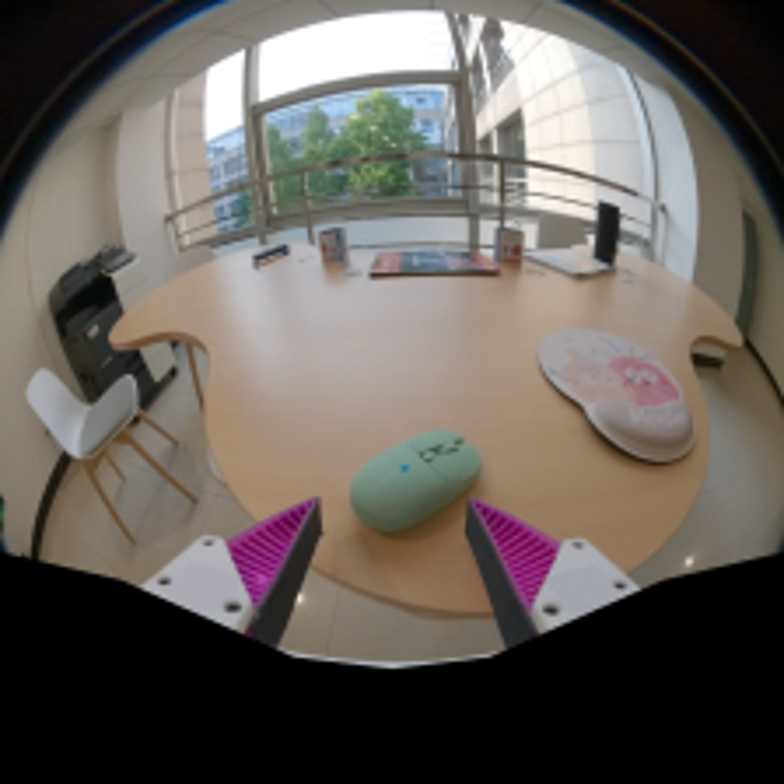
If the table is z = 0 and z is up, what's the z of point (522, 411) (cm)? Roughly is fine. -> 0 centimeters
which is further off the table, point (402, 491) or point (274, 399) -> point (402, 491)
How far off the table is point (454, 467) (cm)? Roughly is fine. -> 2 centimeters
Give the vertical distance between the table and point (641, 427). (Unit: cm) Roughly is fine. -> 2 centimeters
